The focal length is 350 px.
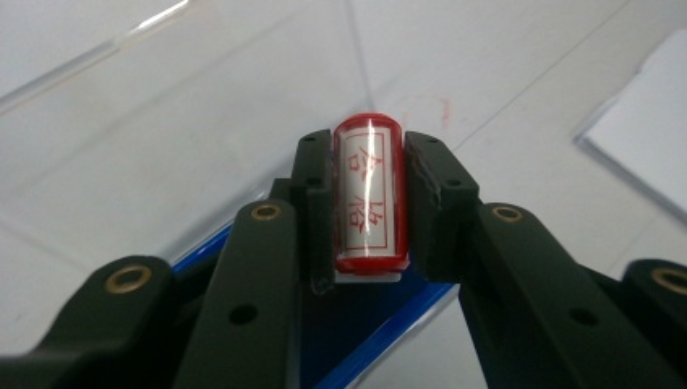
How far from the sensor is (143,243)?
17.0 cm

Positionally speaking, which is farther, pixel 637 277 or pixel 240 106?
pixel 240 106

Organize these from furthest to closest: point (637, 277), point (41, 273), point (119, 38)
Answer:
point (119, 38)
point (41, 273)
point (637, 277)

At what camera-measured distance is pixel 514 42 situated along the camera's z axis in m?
0.214

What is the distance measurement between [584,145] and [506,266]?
6.52 inches

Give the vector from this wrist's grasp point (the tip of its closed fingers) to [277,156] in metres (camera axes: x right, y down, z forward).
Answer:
(-0.040, -0.016, 0.079)

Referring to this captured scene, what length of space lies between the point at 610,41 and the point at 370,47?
0.147m

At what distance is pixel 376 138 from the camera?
4.22 inches

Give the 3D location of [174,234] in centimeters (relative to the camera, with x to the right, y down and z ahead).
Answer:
(-8.3, 1.9, 17.2)

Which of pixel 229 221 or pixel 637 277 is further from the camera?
pixel 229 221

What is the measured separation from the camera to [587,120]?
19.5cm

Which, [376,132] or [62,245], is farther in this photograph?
[62,245]

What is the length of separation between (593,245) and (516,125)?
72mm

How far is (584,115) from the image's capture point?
0.196m

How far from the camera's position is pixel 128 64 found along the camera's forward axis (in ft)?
0.678

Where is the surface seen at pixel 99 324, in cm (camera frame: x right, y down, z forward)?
(-3.7, 1.9, 5.2)

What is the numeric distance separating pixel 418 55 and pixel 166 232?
0.561 feet

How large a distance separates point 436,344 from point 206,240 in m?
0.111

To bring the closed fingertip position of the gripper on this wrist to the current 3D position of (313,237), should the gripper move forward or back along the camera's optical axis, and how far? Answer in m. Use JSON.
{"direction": "back", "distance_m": 0.021}

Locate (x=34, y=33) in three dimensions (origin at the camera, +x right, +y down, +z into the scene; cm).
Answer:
(-18.8, -9.9, 21.3)

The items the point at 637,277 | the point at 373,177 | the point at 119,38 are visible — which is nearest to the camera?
the point at 637,277

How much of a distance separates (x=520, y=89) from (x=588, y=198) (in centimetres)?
7.0

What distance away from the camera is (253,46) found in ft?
0.695

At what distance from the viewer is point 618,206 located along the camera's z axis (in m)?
0.178

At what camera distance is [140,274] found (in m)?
0.064

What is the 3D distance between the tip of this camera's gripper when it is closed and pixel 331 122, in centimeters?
9.4

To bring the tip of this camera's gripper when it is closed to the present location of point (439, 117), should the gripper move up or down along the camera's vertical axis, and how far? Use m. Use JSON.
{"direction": "up", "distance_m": 0.038}
